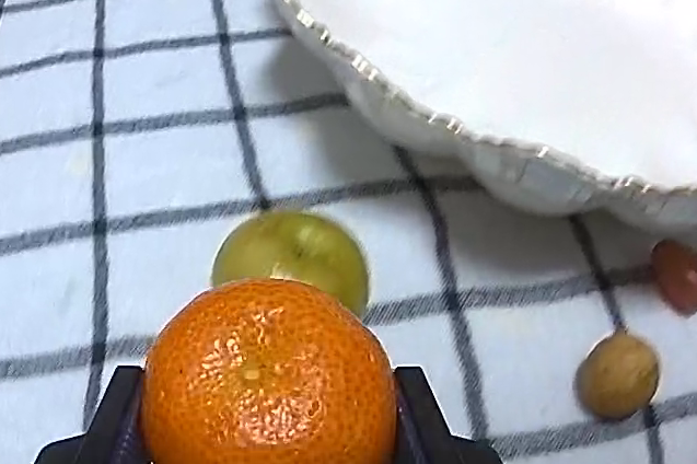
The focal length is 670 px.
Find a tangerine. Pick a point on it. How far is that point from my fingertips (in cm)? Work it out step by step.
Where the fingertips would meet: at (263, 387), depth: about 13.1 cm
Tangerine: at (271, 389), depth: about 9.7 cm
Ahead = object depth - fingertip depth = 9.7 - 13.1 = -3.4 cm
Right of the fingertips: about 0.1 cm
Down from the fingertips: about -0.9 cm
Straight-line distance = sqrt(ahead^2 + right^2 + down^2) = sqrt((-3.4)^2 + 0.1^2 + (-0.9)^2) = 3.5 cm
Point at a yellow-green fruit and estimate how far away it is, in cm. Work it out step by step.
Location: (302, 245)
Edge pixels: (225, 241), (367, 271)
Apparent size = sqrt((367 - 225)^2 + (271 - 241)^2) = 145 px
True size: about 4.3 cm
Depth = focal length * true size / apparent size = 670 * 4.3 / 145 = 19.9 cm
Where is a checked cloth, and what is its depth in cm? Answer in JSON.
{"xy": [41, 147], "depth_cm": 27.7}
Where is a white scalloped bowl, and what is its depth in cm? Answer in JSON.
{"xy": [569, 19], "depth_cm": 30.5}
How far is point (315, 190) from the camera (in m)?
0.257
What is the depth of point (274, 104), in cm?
28.7
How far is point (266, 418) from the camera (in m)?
0.095
